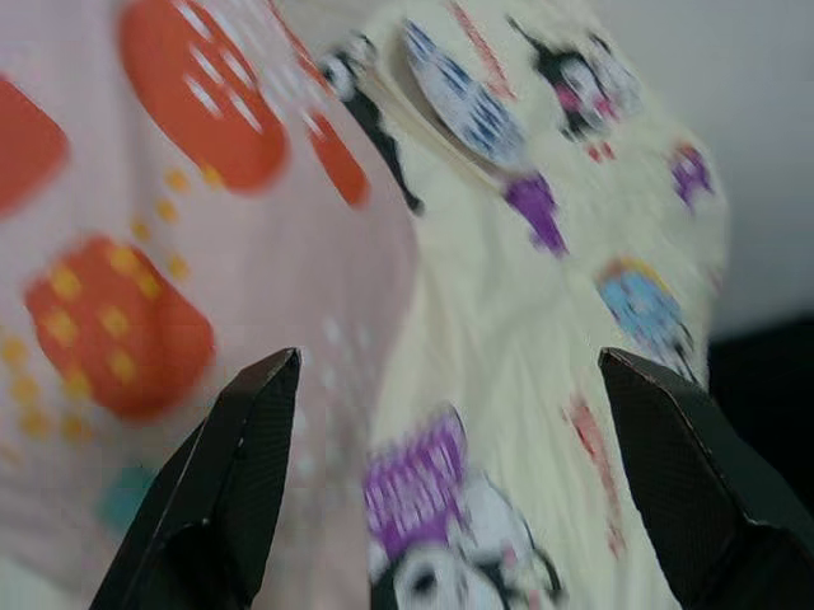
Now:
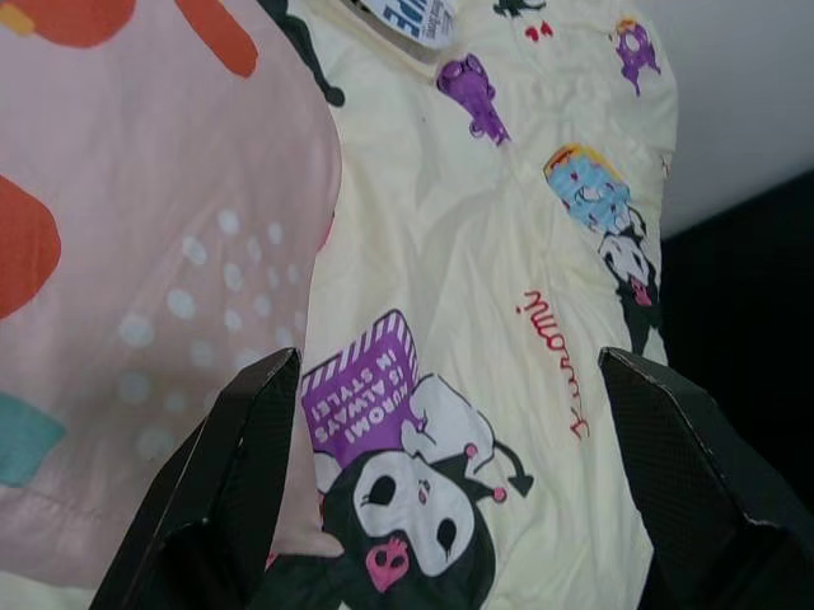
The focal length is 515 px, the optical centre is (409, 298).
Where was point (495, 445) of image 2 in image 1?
[532, 550]
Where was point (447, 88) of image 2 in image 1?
[514, 203]
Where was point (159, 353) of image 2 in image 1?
hidden
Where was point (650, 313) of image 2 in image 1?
hidden
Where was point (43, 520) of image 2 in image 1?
hidden
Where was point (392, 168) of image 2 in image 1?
[459, 274]
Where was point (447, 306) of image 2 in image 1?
[497, 408]
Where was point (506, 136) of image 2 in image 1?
[565, 249]
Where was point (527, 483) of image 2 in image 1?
[560, 594]
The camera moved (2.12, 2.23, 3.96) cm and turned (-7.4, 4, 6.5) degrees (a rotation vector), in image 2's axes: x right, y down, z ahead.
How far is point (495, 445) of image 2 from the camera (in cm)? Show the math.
Match in image 1: (532, 550)
Lens distortion: small
Corrected for the turn = (532, 550) rotated by (7.4, -4, -6.5) degrees = (512, 457)
Disparity in x = 512 - 495 = 17 px
Pixels from centre = 512 - 409 = 103 px
Depth = (focal length * move right - pixels from centre * move ahead) / disparity = (515 * 2.12 - 103 * 3.96) / 17 = (1091.8 - 407.88) / 17 = 683.92 / 17 = 40.2 cm
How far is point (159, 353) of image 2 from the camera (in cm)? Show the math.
Match in image 1: hidden, so can't triangulate
Estimated depth ~ 19.8 cm
